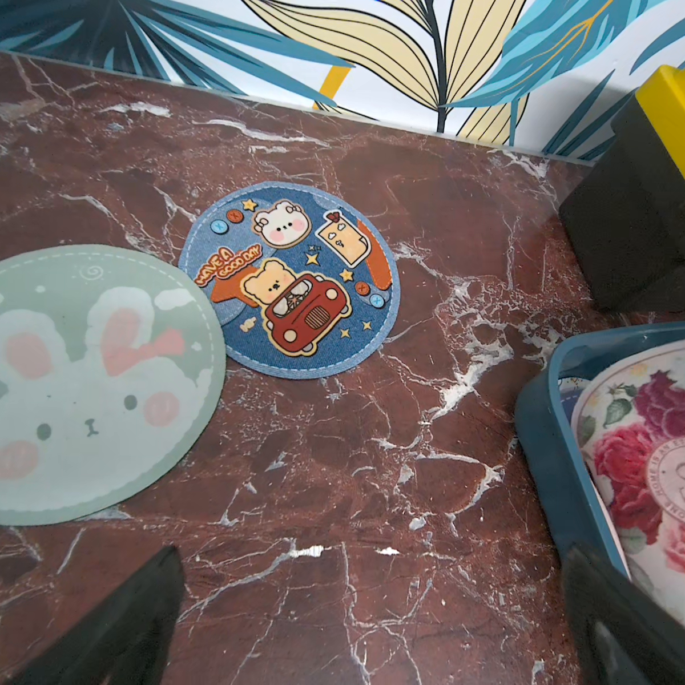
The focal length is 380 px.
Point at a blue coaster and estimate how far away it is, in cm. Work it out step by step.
Pixel: (291, 262)
Opposite edges: (246, 188), (347, 369)
Span in the image = √((347 - 246)² + (369 - 188)²) = 207 px
Actual span ≈ 18.0 cm
Depth = focal length × actual span / span in the image = 380 × 18.0 / 207 = 33.0 cm
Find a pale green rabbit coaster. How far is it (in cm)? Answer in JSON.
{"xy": [51, 389], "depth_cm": 23.9}
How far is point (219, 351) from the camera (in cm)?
27.6
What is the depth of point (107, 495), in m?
0.224
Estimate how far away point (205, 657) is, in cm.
20.9
